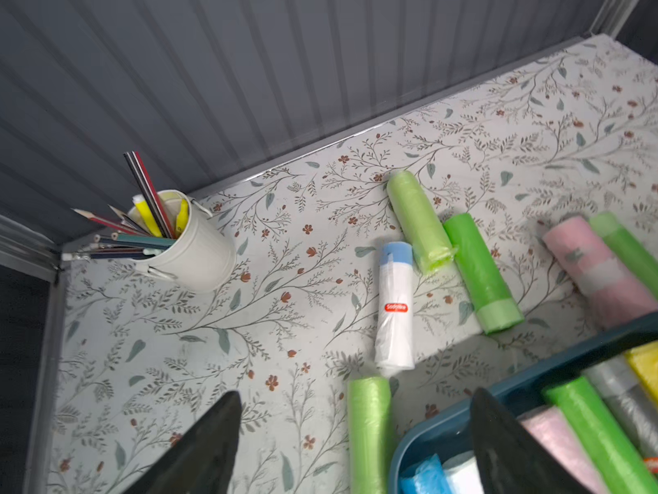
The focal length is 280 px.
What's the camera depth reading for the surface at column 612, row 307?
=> 28.3 centimetres
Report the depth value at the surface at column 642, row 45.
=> 49.7 centimetres
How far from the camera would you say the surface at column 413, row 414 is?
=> 31.3 centimetres
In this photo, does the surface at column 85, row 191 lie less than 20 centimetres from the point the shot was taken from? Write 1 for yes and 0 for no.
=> 0
